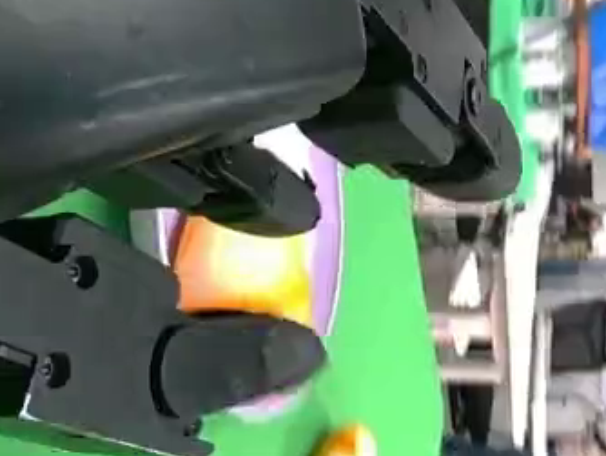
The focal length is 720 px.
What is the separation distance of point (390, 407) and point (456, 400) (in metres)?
2.796

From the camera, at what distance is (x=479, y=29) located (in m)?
1.046

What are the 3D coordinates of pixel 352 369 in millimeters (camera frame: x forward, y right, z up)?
(534, 38, -107)

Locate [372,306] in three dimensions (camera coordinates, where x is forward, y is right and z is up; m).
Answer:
(0.587, 0.058, -0.065)

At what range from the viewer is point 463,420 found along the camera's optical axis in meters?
3.220

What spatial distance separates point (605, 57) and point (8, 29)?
1.240 m

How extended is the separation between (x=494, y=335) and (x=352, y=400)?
0.978 m

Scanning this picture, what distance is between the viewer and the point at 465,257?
286.5cm

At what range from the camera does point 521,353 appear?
1.602 m

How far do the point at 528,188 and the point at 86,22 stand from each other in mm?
1193

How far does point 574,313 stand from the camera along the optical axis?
337.5 cm

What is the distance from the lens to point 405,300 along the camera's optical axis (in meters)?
0.691

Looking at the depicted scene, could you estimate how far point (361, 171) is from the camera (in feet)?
1.883

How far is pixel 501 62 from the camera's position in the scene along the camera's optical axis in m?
1.072

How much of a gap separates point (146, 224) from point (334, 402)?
0.276 meters

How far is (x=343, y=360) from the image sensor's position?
20.31 inches

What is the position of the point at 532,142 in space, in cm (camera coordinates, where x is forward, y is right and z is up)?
(119.1, 38.8, 14.5)
